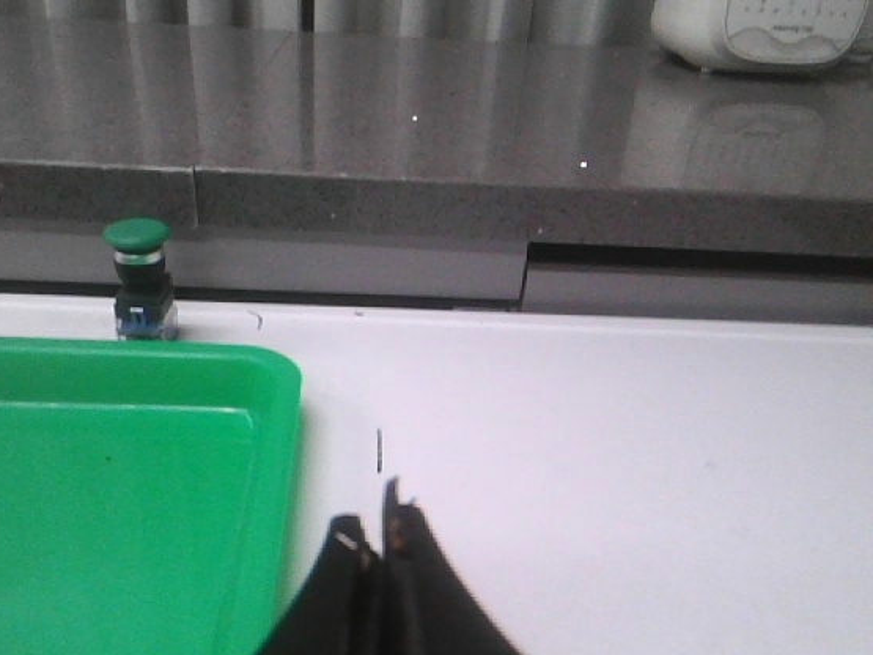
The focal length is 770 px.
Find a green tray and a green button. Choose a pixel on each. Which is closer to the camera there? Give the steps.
Green tray: at (77, 499), depth ≈ 36.0 cm
Green button: at (134, 235), depth ≈ 44.9 cm
Comparison: 36.0 < 44.9
Closer: green tray
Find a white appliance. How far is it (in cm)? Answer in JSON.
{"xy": [724, 35], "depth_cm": 83.6}
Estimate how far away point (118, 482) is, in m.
0.371
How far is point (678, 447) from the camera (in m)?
0.421
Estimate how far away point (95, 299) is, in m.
0.539
